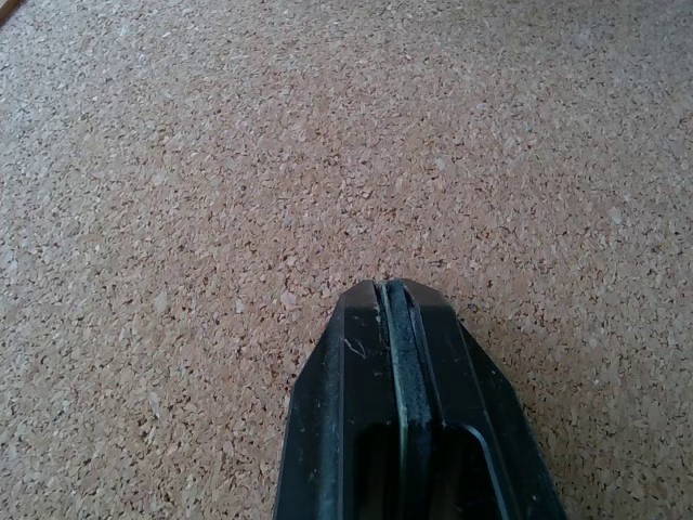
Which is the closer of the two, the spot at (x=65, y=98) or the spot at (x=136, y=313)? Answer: The spot at (x=136, y=313) is closest.
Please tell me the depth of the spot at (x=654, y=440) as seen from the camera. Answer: Around 9.1 cm.
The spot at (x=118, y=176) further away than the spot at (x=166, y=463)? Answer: yep
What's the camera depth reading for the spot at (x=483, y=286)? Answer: Maybe 10.7 cm.
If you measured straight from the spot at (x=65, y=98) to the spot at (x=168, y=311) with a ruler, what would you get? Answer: Straight line: 8.9 cm.
